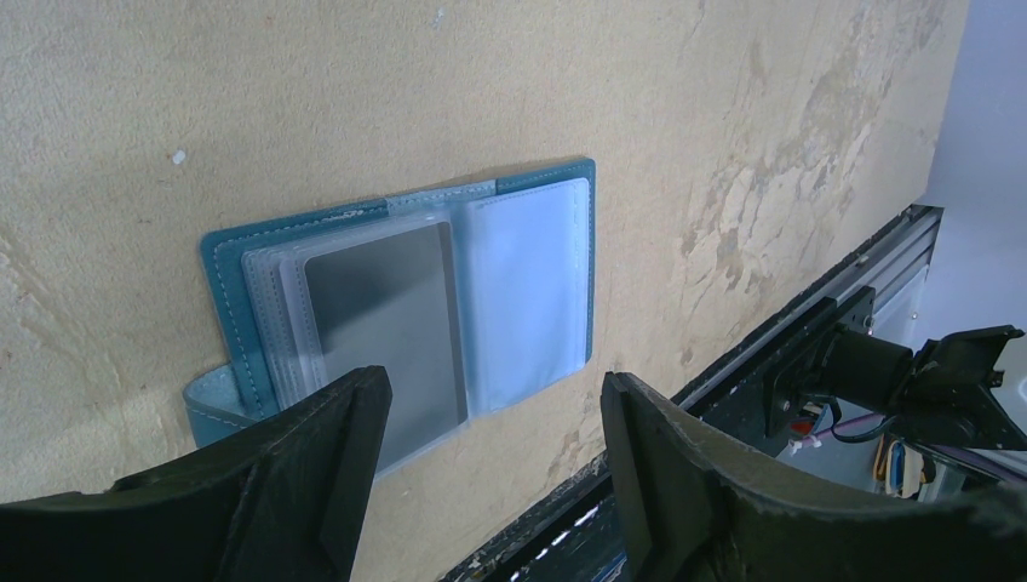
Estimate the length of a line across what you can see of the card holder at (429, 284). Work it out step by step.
Physical size ≈ 9.7 cm
Edges: (374, 201), (421, 451)
Size in the image = √((421 − 374)² + (451 − 201)²) = 254 px
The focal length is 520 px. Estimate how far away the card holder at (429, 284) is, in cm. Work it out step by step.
Depth = focal length × physical size ÷ size in the image = 520 × 9.7 ÷ 254 = 19.9 cm
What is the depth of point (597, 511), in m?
0.324
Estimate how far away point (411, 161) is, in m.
0.181
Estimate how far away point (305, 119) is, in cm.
15.6
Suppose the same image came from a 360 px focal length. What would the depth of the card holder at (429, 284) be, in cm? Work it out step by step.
Depth = focal length × physical size ÷ size in the image = 360 × 9.7 ÷ 254 = 13.7 cm
